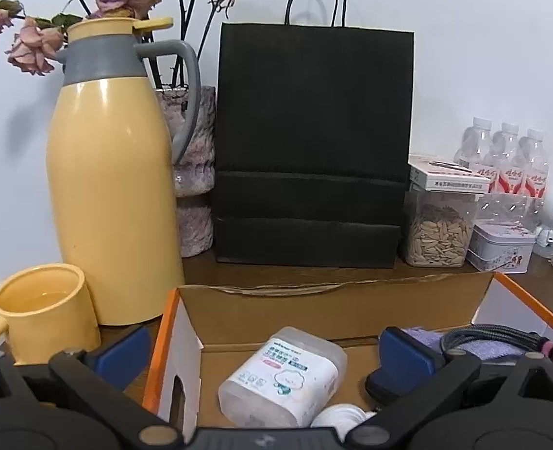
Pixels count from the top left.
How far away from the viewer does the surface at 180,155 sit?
34.1 centimeters
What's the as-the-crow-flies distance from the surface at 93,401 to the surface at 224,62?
43.6 centimeters
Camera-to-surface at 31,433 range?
4.8 centimeters
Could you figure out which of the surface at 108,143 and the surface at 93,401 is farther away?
The surface at 108,143
